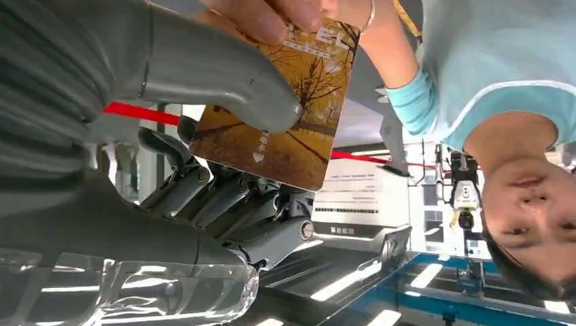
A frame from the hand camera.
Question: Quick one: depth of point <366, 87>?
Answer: 3.07 m

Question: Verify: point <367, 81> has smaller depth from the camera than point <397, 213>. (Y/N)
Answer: Y

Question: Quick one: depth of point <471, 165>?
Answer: 3.22 m

